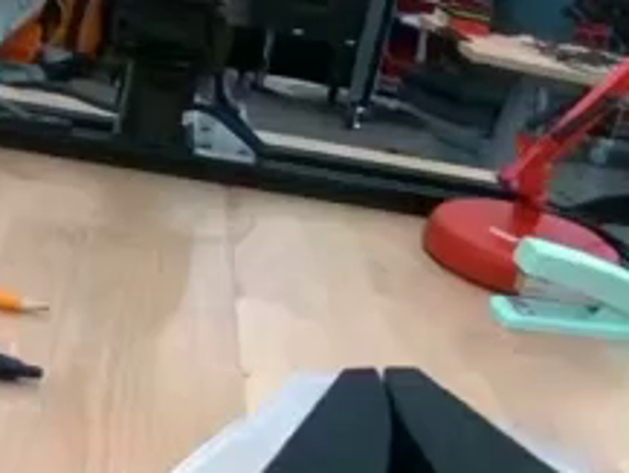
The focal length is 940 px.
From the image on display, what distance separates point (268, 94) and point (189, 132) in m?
4.14

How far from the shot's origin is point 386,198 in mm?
778

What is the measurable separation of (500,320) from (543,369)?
0.196ft

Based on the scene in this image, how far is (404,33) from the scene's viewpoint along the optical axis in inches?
184.01

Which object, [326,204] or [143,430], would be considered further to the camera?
[326,204]

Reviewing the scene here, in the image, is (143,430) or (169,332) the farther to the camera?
(169,332)

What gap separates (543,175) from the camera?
718 mm

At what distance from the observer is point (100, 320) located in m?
0.49

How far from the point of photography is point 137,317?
509mm

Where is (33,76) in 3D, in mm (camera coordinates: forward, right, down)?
(3376, -1022, -576)

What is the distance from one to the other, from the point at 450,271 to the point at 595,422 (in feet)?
0.64

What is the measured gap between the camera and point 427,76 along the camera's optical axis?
3.72m

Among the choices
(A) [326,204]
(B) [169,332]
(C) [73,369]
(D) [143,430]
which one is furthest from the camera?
(A) [326,204]

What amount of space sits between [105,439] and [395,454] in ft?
1.09

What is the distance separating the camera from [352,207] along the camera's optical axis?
0.77m

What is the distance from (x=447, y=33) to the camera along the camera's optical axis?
9.203 ft

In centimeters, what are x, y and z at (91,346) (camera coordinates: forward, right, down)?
(46.7, -11.2, 5.5)

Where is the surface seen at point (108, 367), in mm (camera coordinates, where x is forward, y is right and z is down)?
(453, -100, 63)

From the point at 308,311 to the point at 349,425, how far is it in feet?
1.56

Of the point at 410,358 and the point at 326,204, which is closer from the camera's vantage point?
the point at 410,358

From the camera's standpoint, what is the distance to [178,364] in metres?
0.47

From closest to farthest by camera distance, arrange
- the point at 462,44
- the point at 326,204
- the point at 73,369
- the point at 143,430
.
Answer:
1. the point at 143,430
2. the point at 73,369
3. the point at 326,204
4. the point at 462,44

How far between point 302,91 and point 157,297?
448.7cm
